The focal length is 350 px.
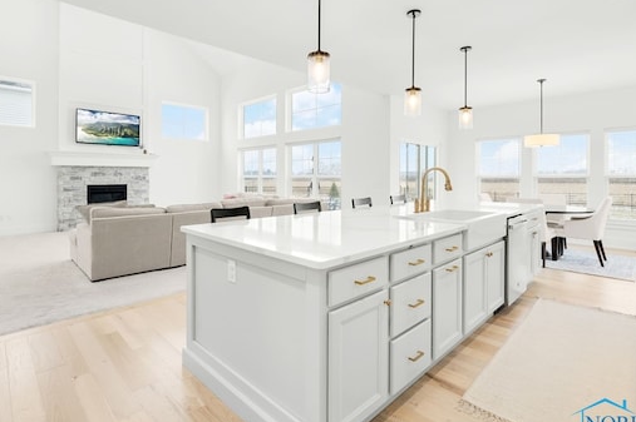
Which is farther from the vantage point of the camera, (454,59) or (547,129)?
(547,129)

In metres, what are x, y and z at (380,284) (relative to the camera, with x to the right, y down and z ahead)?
(0.29, 0.34, 1.65)

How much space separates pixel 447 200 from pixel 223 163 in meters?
7.33

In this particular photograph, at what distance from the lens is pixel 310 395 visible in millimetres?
1448

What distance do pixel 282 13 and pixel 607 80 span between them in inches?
208

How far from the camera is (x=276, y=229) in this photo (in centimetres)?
208

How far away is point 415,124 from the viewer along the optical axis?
6941mm

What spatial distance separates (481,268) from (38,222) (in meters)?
8.11

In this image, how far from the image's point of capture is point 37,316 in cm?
295

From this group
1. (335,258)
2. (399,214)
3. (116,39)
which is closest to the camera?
(335,258)

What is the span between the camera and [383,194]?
6.50m

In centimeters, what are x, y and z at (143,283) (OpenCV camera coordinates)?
(-191, 79, 386)

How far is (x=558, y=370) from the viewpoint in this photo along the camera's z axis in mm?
2254

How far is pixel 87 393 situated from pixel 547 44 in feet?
17.0

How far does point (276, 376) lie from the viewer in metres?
1.63

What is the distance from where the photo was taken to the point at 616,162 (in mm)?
6018

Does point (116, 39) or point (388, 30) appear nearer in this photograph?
point (388, 30)

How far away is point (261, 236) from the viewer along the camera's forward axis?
1.87 m

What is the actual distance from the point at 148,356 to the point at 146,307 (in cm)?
95

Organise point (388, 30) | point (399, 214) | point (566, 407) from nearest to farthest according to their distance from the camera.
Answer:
1. point (566, 407)
2. point (399, 214)
3. point (388, 30)

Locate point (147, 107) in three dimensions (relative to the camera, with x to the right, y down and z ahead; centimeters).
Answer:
(-418, -256, 842)

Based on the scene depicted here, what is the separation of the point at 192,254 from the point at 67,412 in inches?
37.6
